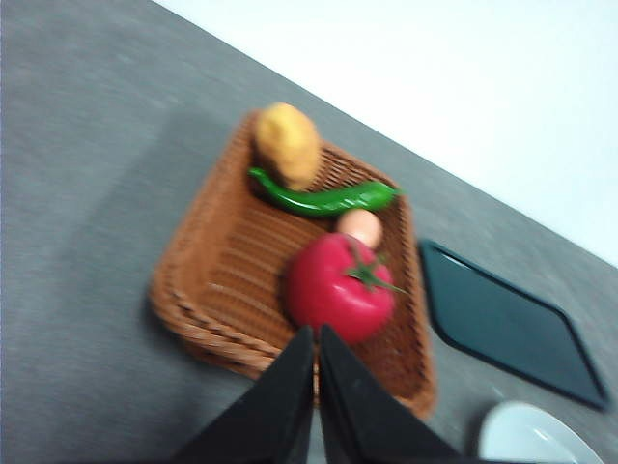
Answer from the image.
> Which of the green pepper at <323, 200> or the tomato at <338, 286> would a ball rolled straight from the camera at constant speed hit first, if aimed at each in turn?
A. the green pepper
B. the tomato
B
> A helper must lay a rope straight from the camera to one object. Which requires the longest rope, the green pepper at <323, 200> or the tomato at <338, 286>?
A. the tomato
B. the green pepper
B
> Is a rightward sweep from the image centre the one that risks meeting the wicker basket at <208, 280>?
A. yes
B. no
B
